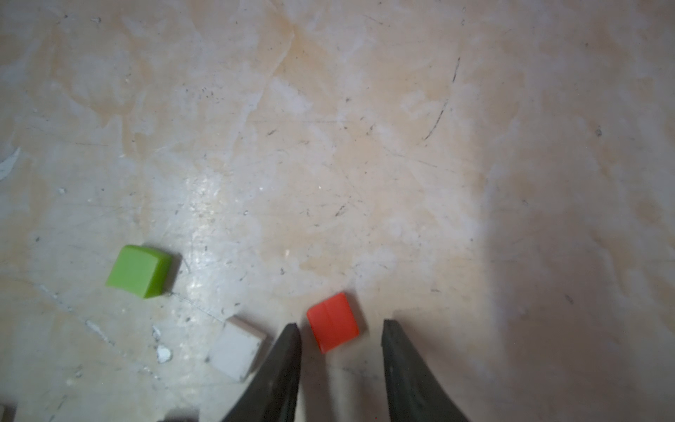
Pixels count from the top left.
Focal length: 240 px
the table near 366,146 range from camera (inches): 5
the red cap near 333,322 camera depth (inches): 4
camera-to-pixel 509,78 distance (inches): 5
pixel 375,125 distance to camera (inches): 5
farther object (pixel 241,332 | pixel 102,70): pixel 102,70
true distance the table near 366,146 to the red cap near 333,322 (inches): 3
